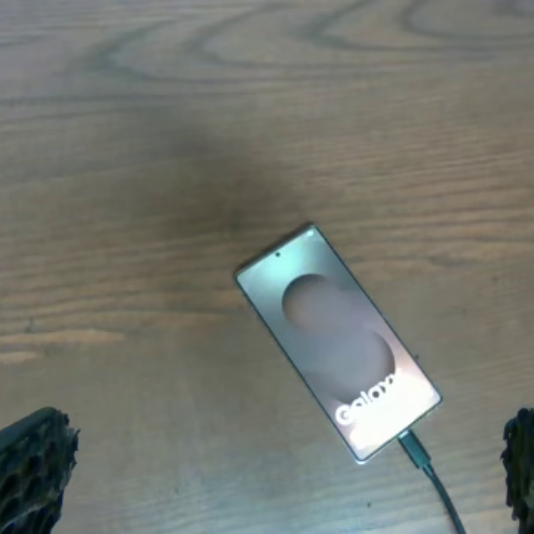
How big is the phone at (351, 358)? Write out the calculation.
Physical size: about 16.2 cm
Edge pixels: (276, 246), (401, 432)
Apparent size = sqrt((401 - 276)^2 + (432 - 246)^2) = 224 px
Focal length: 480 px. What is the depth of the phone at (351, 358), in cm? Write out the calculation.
Depth = focal length * physical size / apparent size = 480 * 16.2 / 224 = 34.7 cm
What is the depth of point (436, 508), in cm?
32.9
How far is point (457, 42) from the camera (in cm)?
45.7
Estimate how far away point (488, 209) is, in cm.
40.3
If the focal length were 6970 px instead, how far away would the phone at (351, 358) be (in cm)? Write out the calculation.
Depth = focal length * physical size / apparent size = 6970 * 16.2 / 224 = 504.1 cm
